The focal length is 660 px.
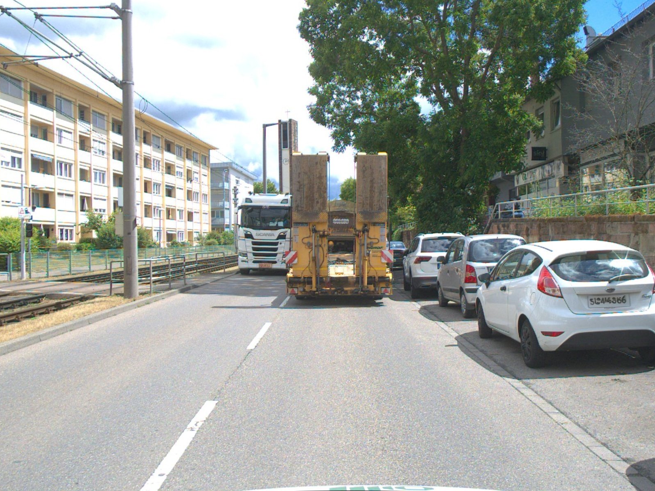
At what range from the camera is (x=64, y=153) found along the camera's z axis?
57.7 metres

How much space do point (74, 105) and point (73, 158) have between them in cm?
455

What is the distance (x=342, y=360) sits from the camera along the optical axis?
28.3ft

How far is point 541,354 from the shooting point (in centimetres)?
784

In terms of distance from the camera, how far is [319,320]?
42.5ft

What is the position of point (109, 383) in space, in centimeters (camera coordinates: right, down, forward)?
(-237, 143, 727)

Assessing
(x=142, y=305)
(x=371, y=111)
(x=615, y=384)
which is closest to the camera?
(x=615, y=384)

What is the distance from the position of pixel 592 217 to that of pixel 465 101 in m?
14.3

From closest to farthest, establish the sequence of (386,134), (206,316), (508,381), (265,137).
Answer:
1. (508,381)
2. (206,316)
3. (386,134)
4. (265,137)

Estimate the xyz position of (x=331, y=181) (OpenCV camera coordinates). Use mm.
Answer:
(92, -1444, 15520)

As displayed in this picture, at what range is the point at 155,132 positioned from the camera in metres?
77.0

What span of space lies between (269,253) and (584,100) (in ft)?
46.2

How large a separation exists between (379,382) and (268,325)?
5.22 meters

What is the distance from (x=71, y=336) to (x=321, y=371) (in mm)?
5042

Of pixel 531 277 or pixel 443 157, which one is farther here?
pixel 443 157

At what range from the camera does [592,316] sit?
743 cm

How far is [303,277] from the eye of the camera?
1542 cm

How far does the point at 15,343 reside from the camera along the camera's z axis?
33.7 feet

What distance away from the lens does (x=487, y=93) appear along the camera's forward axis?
984 inches

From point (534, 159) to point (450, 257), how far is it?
51.6 ft

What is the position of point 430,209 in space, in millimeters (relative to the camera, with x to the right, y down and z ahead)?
(4101, -1356, 26206)

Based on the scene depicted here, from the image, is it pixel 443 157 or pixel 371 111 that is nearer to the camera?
pixel 443 157

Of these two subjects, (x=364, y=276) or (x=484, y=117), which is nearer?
(x=364, y=276)
